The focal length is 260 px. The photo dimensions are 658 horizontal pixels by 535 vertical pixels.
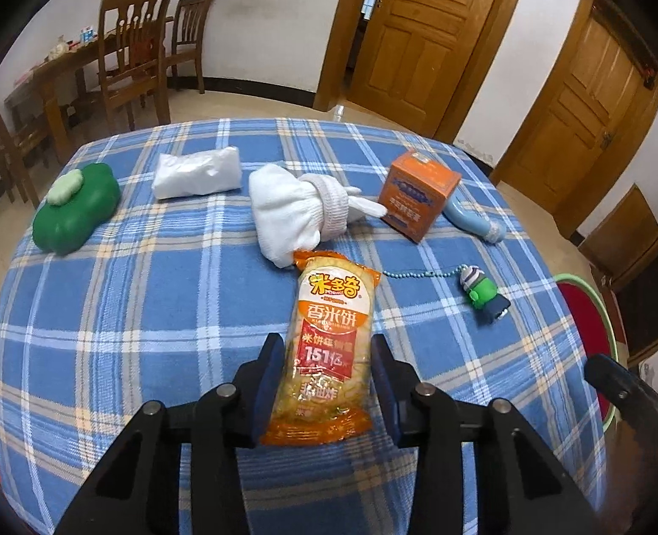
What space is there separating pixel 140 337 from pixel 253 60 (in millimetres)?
2062

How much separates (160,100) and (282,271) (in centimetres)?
153.8

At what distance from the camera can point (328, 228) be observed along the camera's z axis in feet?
0.474

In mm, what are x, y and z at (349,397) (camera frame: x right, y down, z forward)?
(9, 55, 102)

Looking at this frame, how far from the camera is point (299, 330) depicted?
0.114 metres

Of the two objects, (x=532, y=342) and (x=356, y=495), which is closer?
(x=356, y=495)

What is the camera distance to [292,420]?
3.74 inches

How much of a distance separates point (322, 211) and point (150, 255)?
0.115 metres

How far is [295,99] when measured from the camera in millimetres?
1600

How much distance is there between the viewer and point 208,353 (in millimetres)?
119

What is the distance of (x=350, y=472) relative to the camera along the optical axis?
0.320ft

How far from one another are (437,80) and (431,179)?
6.116 feet

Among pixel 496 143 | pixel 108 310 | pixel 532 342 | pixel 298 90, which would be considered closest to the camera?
pixel 108 310

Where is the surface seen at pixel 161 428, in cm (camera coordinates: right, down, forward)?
(-4.9, 4.6, 5.3)

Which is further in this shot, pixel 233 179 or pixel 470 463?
pixel 233 179

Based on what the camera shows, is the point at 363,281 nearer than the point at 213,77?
Yes

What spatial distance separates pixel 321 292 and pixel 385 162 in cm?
19.1

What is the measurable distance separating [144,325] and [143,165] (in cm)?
17.1

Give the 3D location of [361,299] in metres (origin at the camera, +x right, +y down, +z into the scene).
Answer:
(0.016, 0.016, 0.127)

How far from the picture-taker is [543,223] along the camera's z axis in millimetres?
1521

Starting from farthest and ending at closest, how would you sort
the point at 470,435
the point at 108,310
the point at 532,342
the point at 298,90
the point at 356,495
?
the point at 298,90 > the point at 532,342 > the point at 108,310 > the point at 356,495 > the point at 470,435

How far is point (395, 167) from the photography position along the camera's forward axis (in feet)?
0.544

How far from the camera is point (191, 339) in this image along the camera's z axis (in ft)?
0.396
